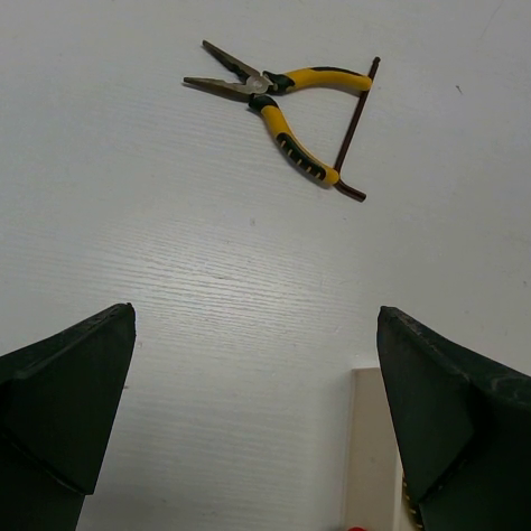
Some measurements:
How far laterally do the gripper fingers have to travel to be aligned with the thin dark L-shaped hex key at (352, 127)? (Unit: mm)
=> Right by 77 millimetres
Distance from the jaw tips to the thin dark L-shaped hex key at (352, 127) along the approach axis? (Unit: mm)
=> 262 millimetres
